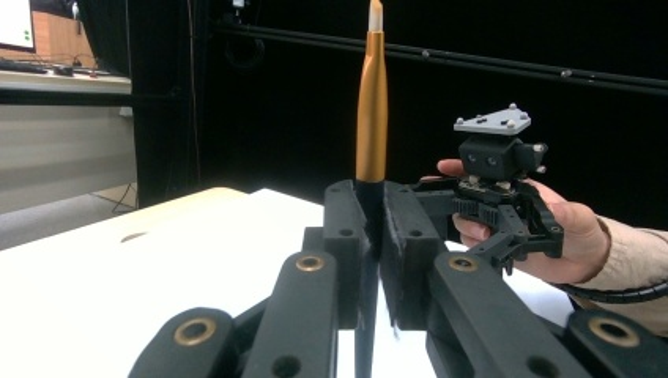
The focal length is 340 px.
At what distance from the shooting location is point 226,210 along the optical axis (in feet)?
1.723

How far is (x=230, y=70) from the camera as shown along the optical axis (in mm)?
1468

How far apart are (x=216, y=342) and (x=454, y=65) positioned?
115.4 cm

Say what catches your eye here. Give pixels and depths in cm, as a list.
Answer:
- brush (372, 111): 9.2 cm

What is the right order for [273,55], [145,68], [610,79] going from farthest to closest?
1. [273,55]
2. [145,68]
3. [610,79]

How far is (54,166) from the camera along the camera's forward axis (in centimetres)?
139.2

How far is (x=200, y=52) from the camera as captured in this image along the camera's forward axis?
135.5cm

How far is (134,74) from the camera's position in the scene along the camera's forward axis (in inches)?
46.69

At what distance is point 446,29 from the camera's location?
1.090m

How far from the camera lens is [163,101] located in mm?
1294

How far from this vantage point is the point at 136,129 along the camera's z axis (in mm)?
1256

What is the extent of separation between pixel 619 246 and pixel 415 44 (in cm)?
99.1

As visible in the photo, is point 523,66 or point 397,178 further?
point 397,178

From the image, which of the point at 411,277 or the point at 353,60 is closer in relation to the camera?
the point at 411,277

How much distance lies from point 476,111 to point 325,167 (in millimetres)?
588

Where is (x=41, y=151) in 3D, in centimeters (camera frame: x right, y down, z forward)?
(-115.7, -14.5, 133.7)

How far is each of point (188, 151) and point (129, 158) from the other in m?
0.509

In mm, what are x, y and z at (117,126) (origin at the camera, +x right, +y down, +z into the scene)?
(-1038, -296, 1619)
